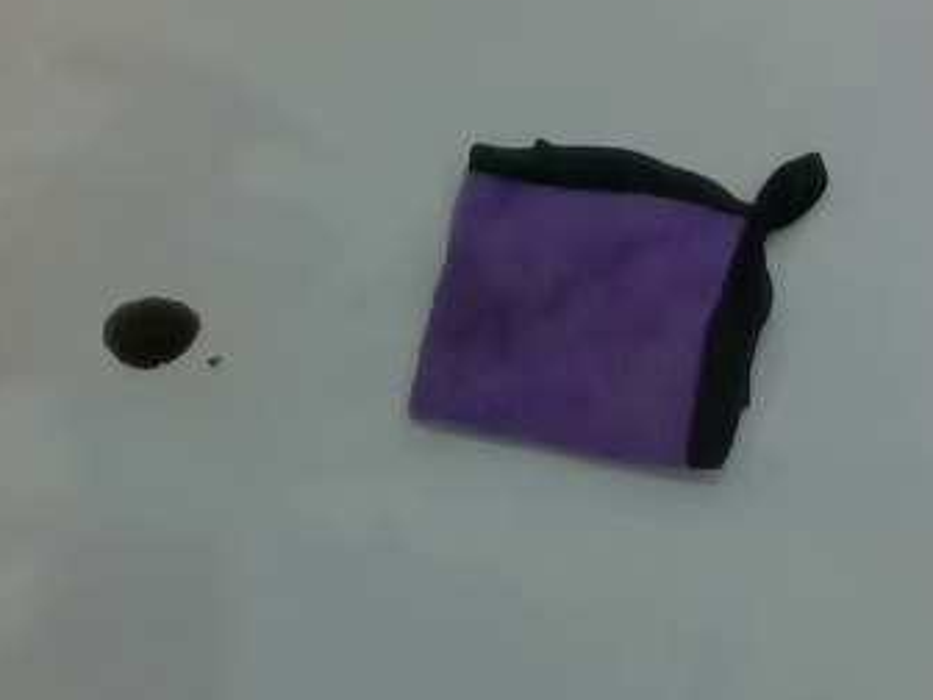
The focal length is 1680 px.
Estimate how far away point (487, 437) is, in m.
0.567
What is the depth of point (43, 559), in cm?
55.1
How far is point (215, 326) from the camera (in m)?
0.598
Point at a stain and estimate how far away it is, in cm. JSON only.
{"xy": [148, 331], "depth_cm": 59.8}
